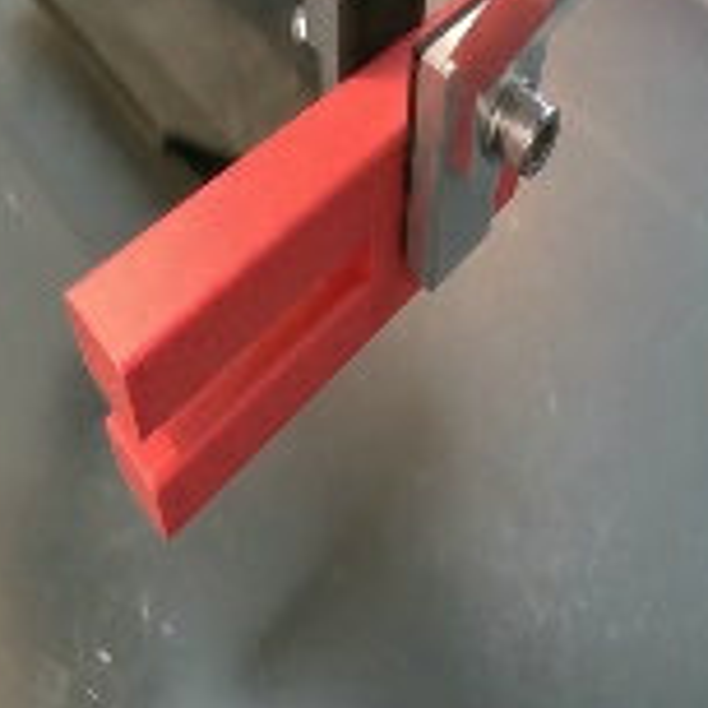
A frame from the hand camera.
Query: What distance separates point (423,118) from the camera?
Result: 12.9 cm
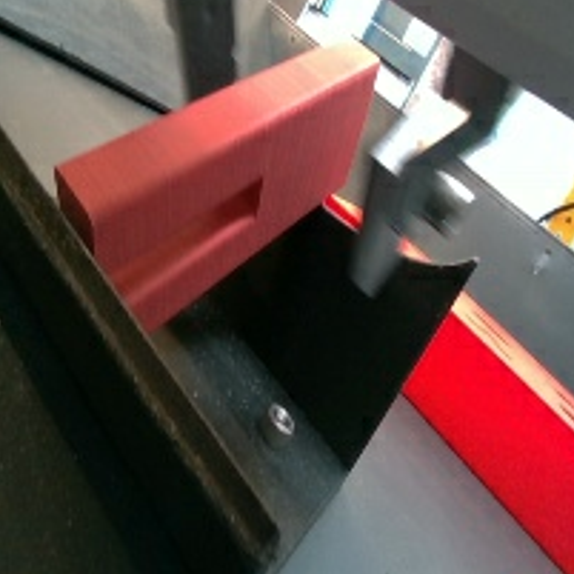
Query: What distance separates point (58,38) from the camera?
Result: 29.9 cm
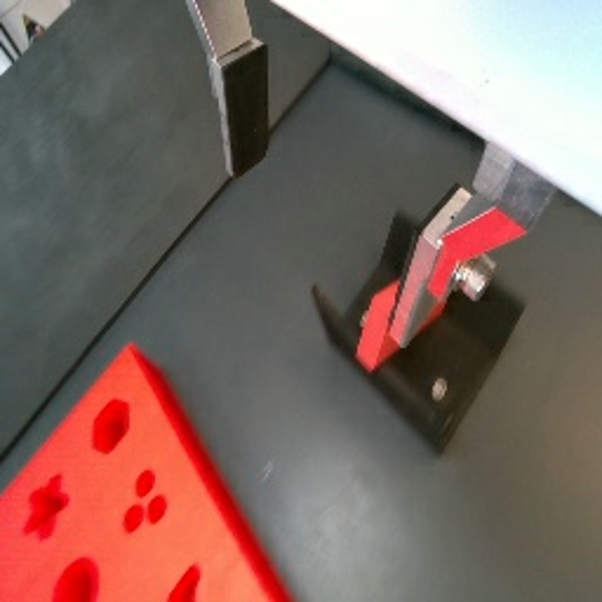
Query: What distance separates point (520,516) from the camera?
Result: 26.0 cm
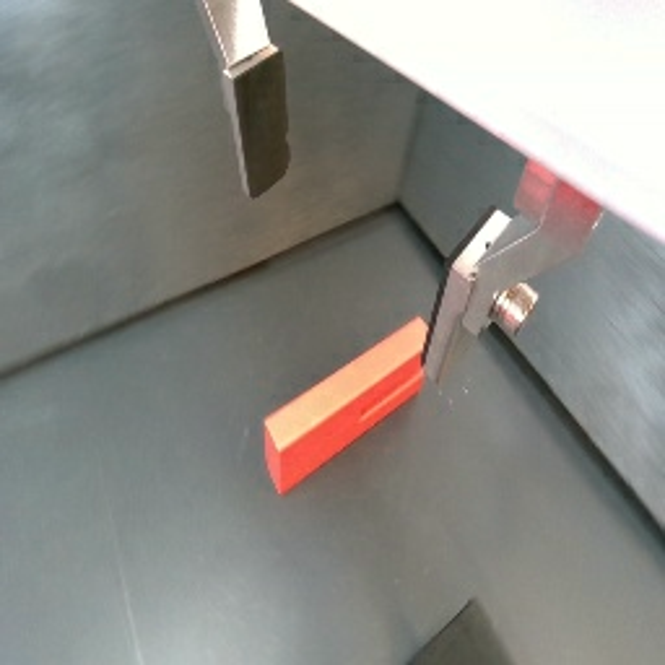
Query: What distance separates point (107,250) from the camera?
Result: 25.2 cm
